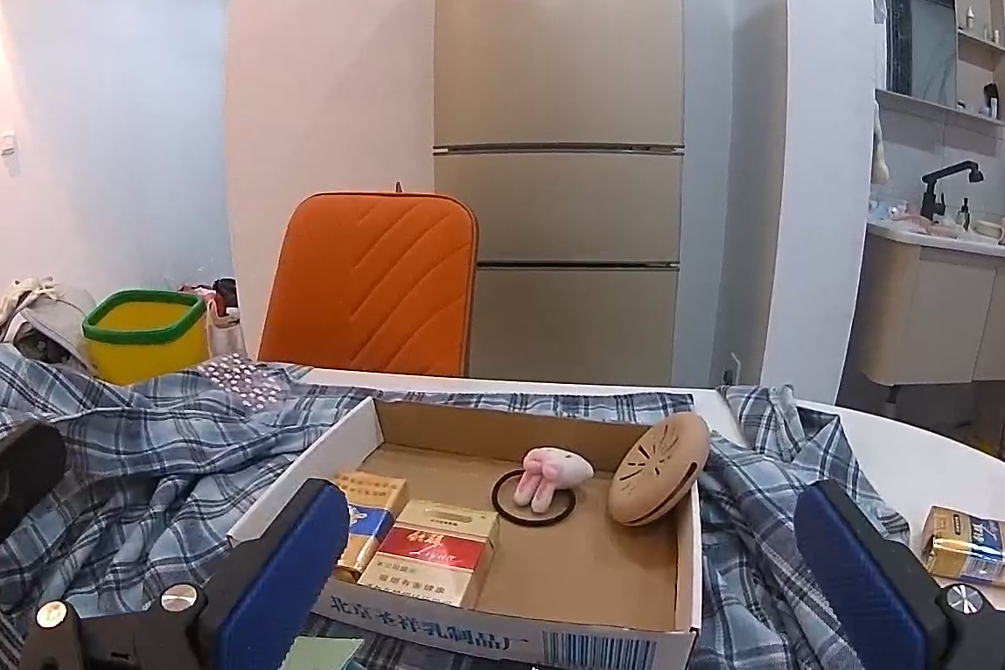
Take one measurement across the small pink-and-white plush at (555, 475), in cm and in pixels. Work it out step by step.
Real size: about 4.4 cm
Edges: (543, 513), (564, 450)
Size in the image = sqrt((564 - 543)^2 + (513 - 450)^2) = 66 px
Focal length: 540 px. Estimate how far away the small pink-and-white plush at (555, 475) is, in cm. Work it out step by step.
Distance from the camera = focal length * real size / size in the image = 540 * 4.4 / 66 = 36.0 cm
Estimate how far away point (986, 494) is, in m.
0.327
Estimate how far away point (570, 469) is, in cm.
34.2
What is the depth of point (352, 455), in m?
0.363
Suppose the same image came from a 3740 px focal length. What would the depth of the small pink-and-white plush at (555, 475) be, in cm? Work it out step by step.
Distance from the camera = focal length * real size / size in the image = 3740 * 4.4 / 66 = 249.3 cm
